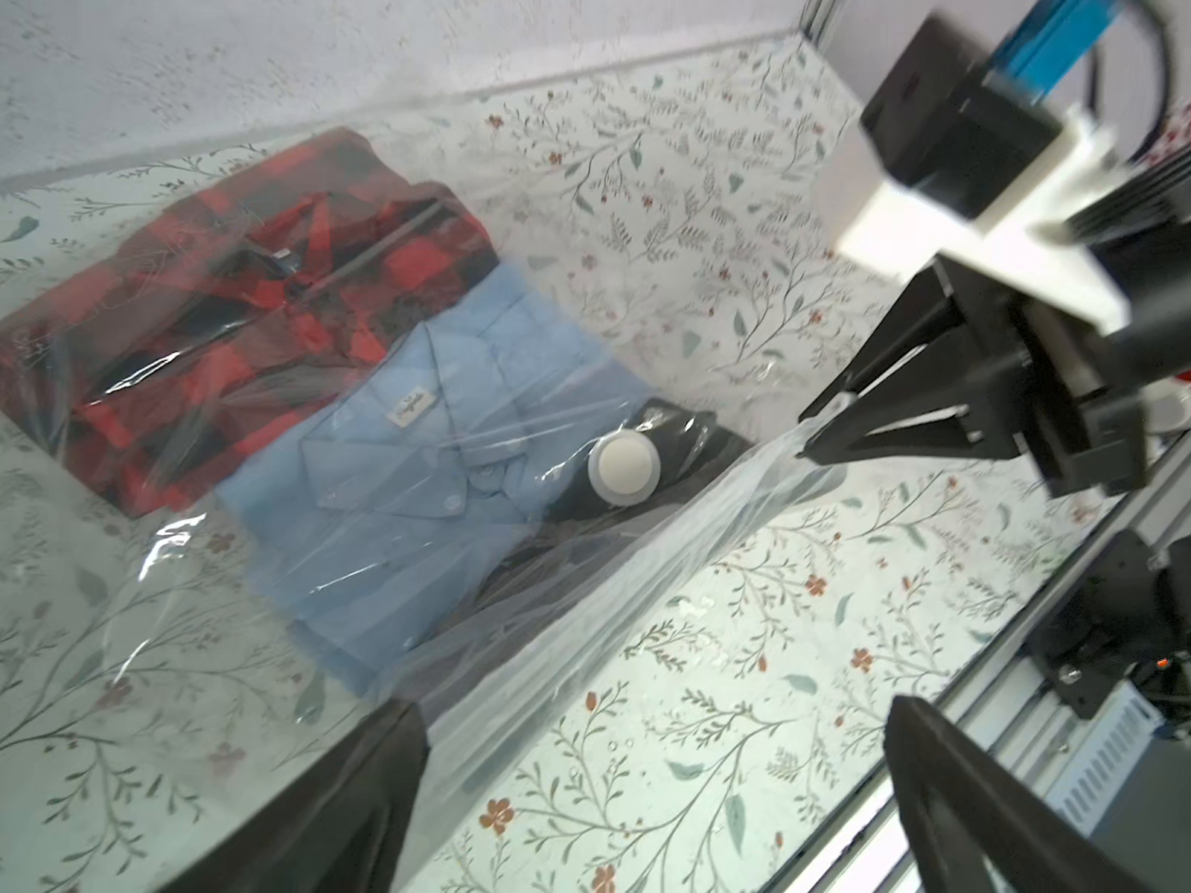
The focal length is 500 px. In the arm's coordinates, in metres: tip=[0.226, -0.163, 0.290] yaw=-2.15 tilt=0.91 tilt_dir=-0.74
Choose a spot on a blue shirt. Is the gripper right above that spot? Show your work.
Blue shirt: at (391, 497)
Going straight down, the gripper lands at: (582, 696)
Offset right in the image ≈ -0.146 m
Offset up in the image ≈ 0.123 m
Image right, in the arm's axes = (cos(yaw), sin(yaw)) = (cos(-2.15), sin(-2.15)) = (-0.547, -0.837)
Image up, in the arm's axes = (-sin(yaw), cos(yaw)) = (0.837, -0.547)
Move = offset right × image right + offset up × image up = -0.146 × (-0.547, -0.837) + 0.123 × (0.837, -0.547) = (0.183, 0.055) m
New position = tip + move = (0.226, -0.163) + (0.183, 0.055) = (0.409, -0.108) m
Length of the move = √(0.183² + 0.055²) = 0.191 m
Lined up (within 0.02 m)? 0.191 ≥ 0.02, so no
